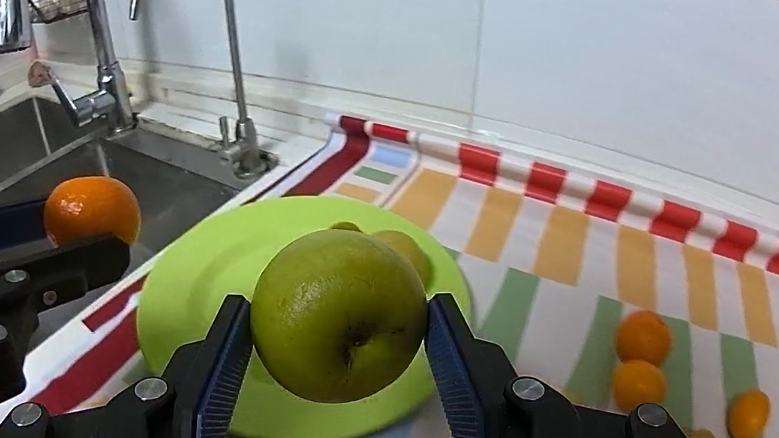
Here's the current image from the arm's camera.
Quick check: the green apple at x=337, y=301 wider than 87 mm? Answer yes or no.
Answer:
No
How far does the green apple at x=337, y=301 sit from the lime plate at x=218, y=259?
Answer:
Straight line: 242 mm.
